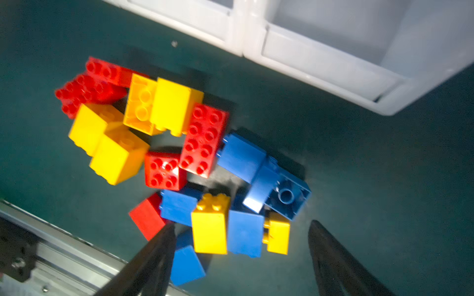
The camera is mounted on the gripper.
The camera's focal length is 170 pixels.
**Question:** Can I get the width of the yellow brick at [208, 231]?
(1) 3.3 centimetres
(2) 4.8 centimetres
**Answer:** 1

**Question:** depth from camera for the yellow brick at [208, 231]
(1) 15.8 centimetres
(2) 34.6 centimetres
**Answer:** 1

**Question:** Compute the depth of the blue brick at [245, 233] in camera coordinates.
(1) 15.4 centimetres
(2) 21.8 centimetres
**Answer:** 1

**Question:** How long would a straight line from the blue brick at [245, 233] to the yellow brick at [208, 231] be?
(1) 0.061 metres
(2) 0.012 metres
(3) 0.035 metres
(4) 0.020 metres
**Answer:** 3

